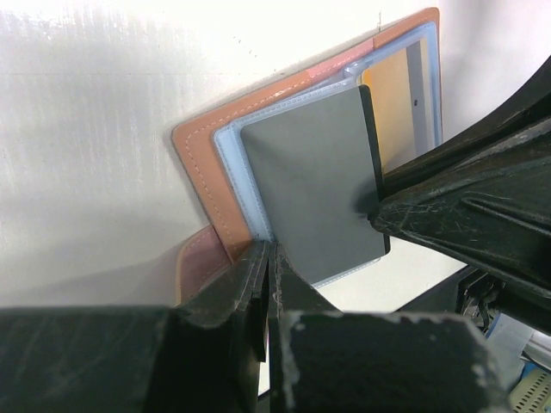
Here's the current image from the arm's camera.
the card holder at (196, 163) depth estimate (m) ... 0.124
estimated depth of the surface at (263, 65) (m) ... 0.131
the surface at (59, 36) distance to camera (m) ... 0.093
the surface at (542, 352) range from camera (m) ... 0.556
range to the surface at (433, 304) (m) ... 0.297
